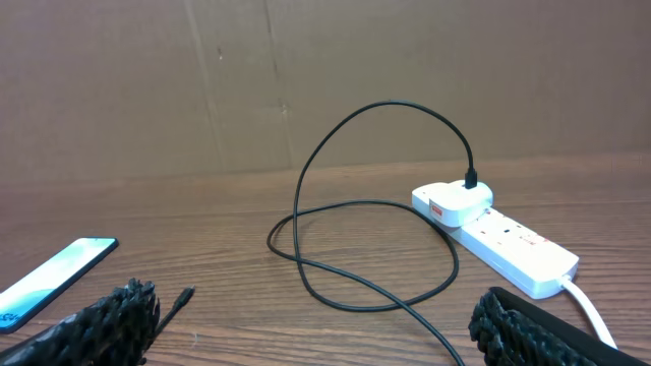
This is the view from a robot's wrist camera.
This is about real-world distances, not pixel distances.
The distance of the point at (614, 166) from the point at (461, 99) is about 25 centimeters.
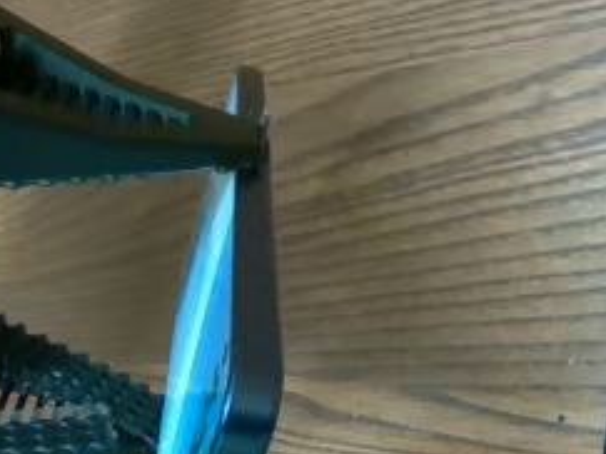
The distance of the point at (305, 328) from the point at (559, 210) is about 11 centimeters.
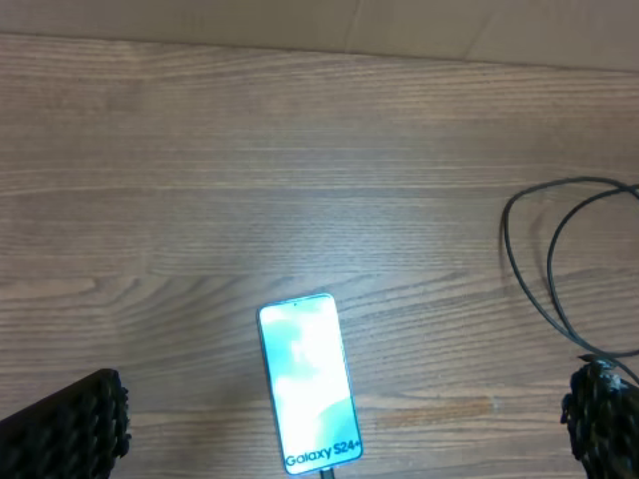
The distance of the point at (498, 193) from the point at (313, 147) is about 22 centimeters.
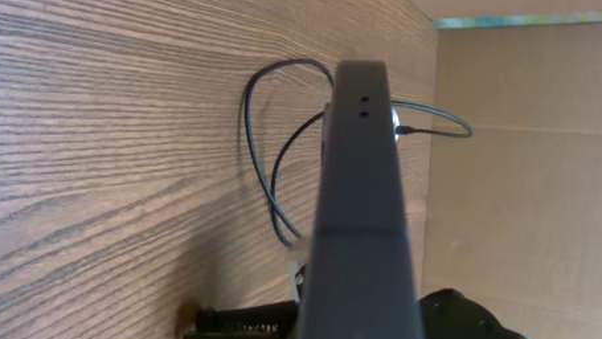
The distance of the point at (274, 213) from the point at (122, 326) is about 18 centimeters.
